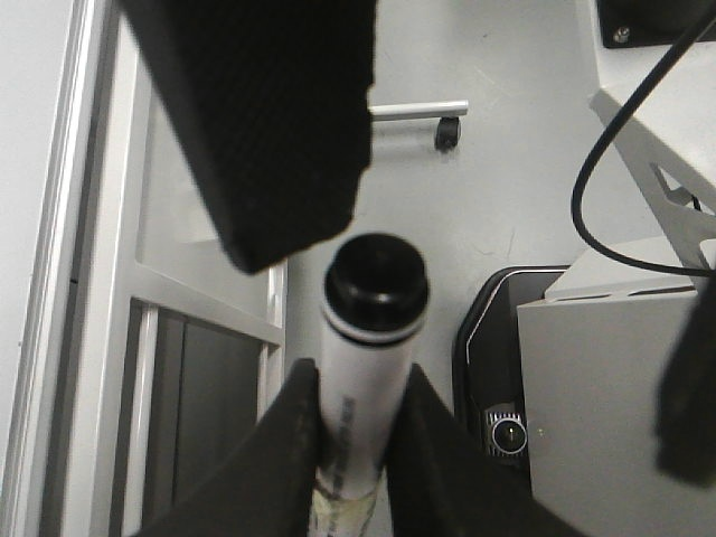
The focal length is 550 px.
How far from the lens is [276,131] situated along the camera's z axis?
6.1cm

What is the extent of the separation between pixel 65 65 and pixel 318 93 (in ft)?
0.778

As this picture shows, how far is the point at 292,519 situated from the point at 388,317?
2.7 cm

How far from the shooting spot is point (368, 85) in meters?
0.070

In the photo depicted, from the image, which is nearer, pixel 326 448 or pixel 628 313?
pixel 326 448

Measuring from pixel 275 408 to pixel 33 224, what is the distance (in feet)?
0.615

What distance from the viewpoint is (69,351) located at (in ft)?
0.844

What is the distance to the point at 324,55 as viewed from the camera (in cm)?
6.3

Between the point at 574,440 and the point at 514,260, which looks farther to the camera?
the point at 514,260

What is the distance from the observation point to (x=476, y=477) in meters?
0.075

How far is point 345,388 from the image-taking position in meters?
0.088

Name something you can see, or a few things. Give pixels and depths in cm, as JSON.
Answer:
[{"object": "black end cap", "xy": [374, 292], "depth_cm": 7.4}]

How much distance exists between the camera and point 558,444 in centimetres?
74.4

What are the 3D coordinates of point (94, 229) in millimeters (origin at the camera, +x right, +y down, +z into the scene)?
(-133, -8, 279)

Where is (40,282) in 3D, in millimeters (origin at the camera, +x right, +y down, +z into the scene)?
(-131, 15, 230)

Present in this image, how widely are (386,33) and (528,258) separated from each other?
560 millimetres

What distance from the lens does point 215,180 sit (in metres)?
0.063

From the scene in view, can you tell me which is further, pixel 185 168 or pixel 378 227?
pixel 378 227
